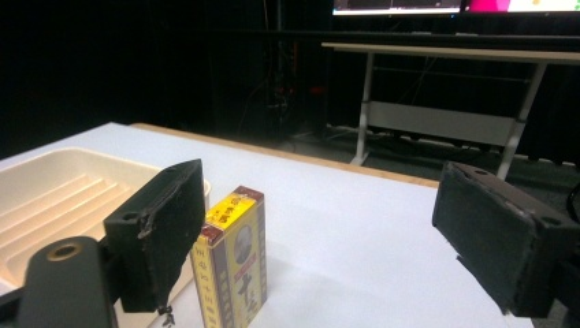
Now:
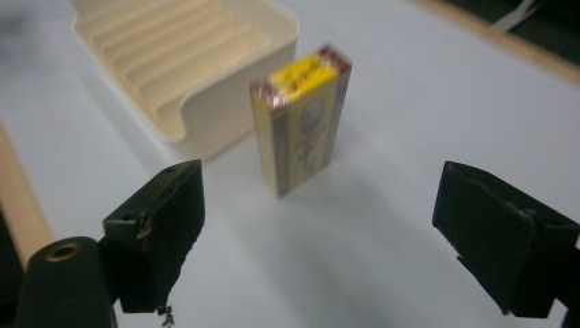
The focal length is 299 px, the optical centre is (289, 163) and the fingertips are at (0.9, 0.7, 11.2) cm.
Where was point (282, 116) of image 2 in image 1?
[220, 244]
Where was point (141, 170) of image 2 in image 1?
out of view
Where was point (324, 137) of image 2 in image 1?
[257, 266]
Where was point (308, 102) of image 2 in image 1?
[238, 228]
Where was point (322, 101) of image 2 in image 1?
[249, 227]
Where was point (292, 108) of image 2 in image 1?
[226, 235]
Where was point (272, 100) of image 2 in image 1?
[209, 232]
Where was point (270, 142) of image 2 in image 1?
[211, 279]
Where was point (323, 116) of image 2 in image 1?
[252, 242]
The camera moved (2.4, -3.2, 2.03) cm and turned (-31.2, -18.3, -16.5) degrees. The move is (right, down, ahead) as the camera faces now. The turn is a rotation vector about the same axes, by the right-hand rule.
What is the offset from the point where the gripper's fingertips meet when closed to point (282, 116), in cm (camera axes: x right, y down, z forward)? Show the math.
In image 1: (220, 244)
Lens distortion: small
Without the rotation = (220, 244) rotated by (31.2, 18.3, 16.5) degrees = (322, 69)
Disparity in y = 69 - 116 = -47 px
Pixels from centre = 69 - 163 = -94 px
Depth = (focal length * move down - pixels from centre * move ahead) / disparity = (299 * (-3.2) - (-94) * 2.03) / (-47) = (-956.8 - (-190.82)) / (-47) = -765.98 / (-47) = 16.3 cm
Right of the camera = (x - centre x) * depth / focal length = (282 - 289) * 16.3 / 299 = -0.4 cm
Down from the camera = (y - centre y) * depth / focal length = (116 - 163) * 16.3 / 299 = -2.6 cm
Offset = (right, down, depth) - fingertips = (-0.4, -2.6, 16.3) - (0.9, 0.7, 11.2) = (-1.3, -3.3, 5.1) cm
Between the fingers? no
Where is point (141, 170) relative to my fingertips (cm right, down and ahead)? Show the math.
In image 1: out of view, so can't triangulate
Estimated depth ≈ 28.1 cm
Right of the camera = (x - centre x) * depth / focal length = (141 - 289) * 28.1 / 299 = -13.9 cm
Down from the camera = (y - centre y) * depth / focal length = (170 - 163) * 28.1 / 299 = 0.7 cm
Offset = (right, down, depth) - fingertips = (-13.9, 0.7, 28.1) - (0.9, 0.7, 11.2) = (-14.8, 0.0, 16.9) cm
Between the fingers? no
